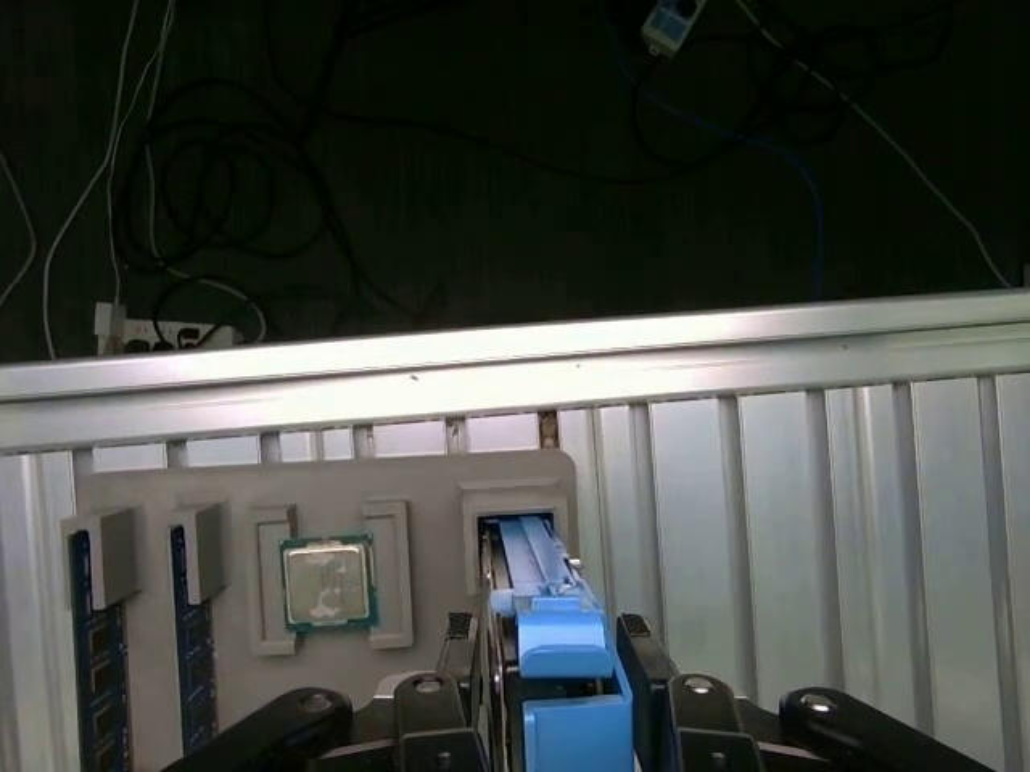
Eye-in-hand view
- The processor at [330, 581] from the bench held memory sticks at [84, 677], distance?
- 0.095 metres
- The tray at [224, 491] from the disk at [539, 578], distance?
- 0.164 metres
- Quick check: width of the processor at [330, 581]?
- 0.035 metres
